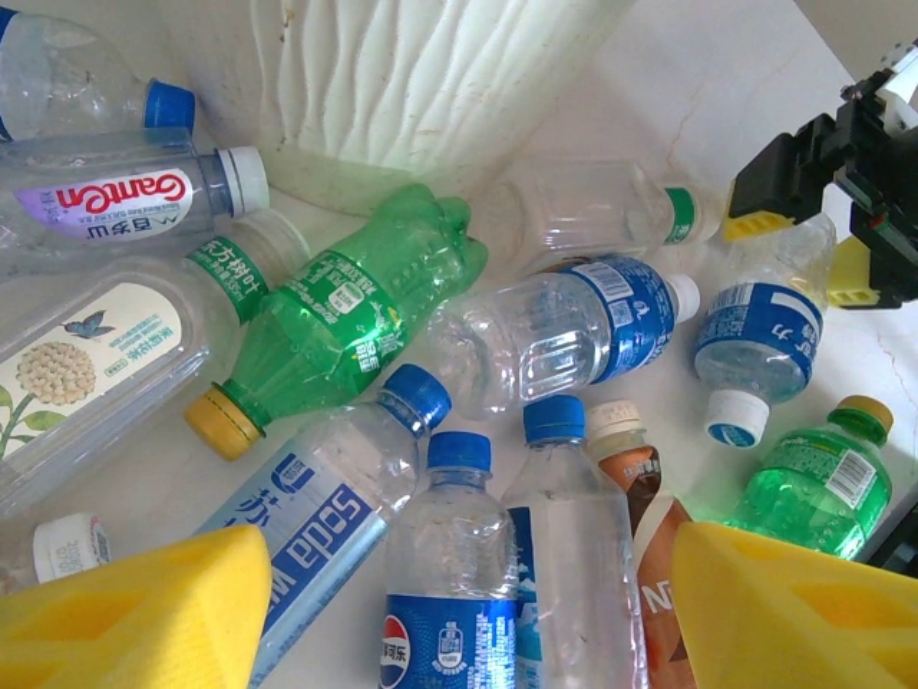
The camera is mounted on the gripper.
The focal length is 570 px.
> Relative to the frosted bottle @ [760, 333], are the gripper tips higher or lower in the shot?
Lower
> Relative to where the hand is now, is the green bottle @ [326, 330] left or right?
Left
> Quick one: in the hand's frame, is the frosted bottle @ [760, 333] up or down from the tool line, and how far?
5.7 cm down
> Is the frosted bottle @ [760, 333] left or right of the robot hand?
Right
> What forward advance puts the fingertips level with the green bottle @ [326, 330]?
Around 14.0 cm
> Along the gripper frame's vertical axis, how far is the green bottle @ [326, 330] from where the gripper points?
2.3 cm down
